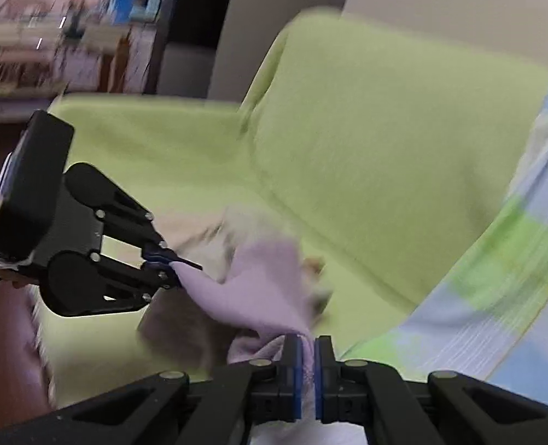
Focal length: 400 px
Estimate depth: the spot at x=222, y=430.
A) 0.064 metres B) 0.104 metres C) 0.271 metres D) 0.168 metres
A
Which is at a greater distance from the camera, the spot at x=373, y=9 or the spot at x=521, y=388?
A) the spot at x=521, y=388 B) the spot at x=373, y=9
B
What's the z-distance of the spot at x=287, y=375 from the camera?
A) 0.051 metres B) 0.193 metres C) 0.100 metres
C
